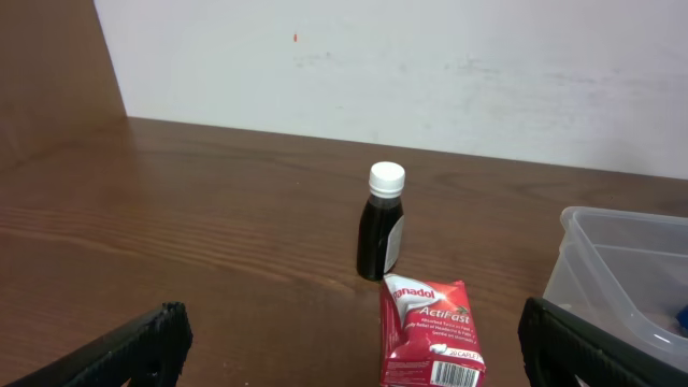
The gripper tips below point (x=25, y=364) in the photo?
No
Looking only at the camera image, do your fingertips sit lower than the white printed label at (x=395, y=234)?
Yes
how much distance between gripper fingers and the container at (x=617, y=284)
20.6 cm
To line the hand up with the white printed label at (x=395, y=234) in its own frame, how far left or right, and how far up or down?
Right by 4.5 cm and down by 10.3 cm
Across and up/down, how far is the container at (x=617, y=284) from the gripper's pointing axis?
Right by 16.7 cm and down by 7.1 cm
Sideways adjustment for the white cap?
Right by 3.6 cm
